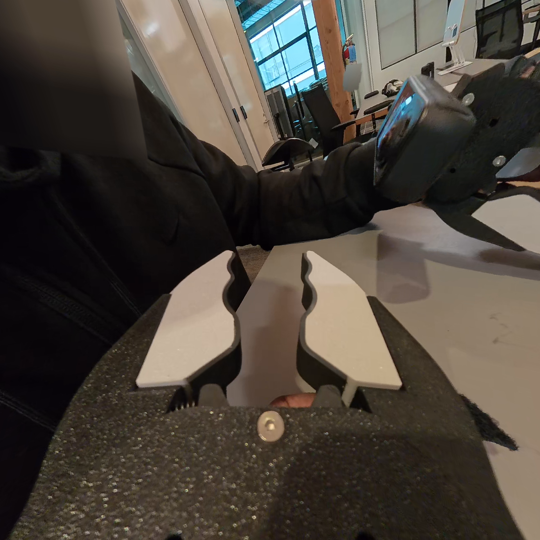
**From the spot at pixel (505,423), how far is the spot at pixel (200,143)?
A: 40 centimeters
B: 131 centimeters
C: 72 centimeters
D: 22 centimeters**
A

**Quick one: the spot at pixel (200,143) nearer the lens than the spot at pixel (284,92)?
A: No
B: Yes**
B

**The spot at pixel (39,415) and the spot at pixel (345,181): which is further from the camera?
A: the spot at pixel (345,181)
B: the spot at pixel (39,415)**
A

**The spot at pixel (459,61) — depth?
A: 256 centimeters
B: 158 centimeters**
B

